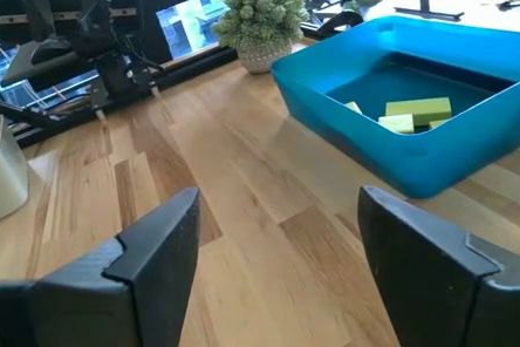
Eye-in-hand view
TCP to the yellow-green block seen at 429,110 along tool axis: 26 cm
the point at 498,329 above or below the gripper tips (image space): below
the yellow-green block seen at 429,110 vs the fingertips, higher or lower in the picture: higher
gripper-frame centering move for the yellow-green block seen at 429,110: 17 cm right / 5 cm down
